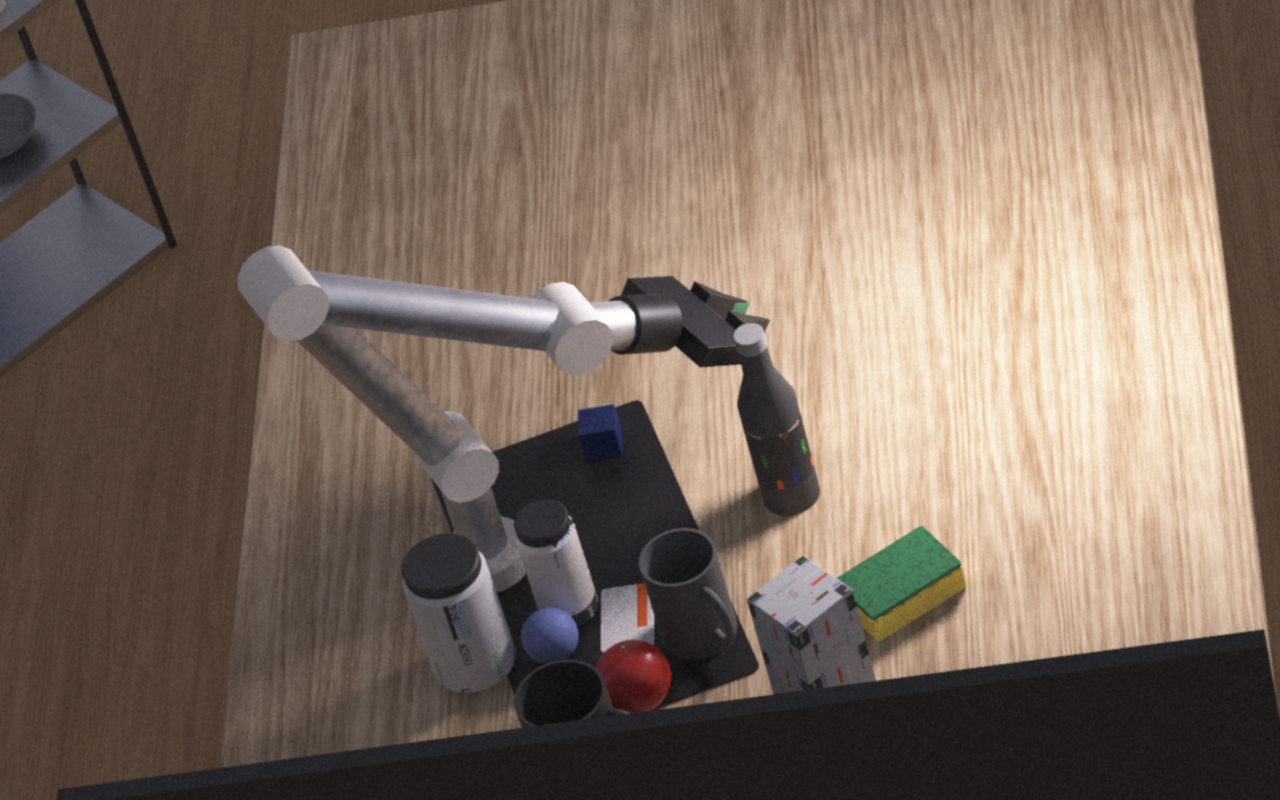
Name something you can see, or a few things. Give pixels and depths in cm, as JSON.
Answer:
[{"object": "box", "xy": [809, 630], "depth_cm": 433.7}, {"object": "sponge", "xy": [903, 582], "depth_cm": 454.7}]

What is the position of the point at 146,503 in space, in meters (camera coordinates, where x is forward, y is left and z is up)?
(6.000, 0.641, -0.134)

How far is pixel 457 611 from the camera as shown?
4523 mm

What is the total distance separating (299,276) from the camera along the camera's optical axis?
14.310ft

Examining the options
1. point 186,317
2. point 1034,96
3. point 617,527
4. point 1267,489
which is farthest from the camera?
point 186,317

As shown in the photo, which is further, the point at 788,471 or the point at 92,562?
the point at 92,562

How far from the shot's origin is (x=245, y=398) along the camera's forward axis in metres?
6.103

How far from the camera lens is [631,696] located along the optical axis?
4.499m

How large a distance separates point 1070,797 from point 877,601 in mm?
529

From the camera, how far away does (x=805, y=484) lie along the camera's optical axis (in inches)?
184.11

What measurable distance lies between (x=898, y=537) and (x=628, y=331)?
1.156 feet

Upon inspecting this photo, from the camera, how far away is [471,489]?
4.606 metres

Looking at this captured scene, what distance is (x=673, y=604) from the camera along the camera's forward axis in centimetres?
452.5

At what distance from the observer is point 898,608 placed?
178.56 inches

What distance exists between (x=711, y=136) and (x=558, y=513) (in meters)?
0.718

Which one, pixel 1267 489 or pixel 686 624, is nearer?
pixel 686 624

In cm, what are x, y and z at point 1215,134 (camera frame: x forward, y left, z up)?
(607.6, -75.7, 34.9)

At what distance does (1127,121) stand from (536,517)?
0.878 metres
